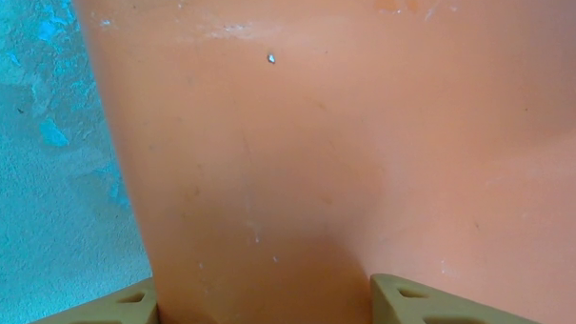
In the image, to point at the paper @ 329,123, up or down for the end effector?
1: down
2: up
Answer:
2
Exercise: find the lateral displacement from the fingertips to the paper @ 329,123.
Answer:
right 1.4 cm
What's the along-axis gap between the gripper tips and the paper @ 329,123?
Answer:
1.2 cm
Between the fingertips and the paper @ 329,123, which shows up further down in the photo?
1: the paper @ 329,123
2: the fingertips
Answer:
2
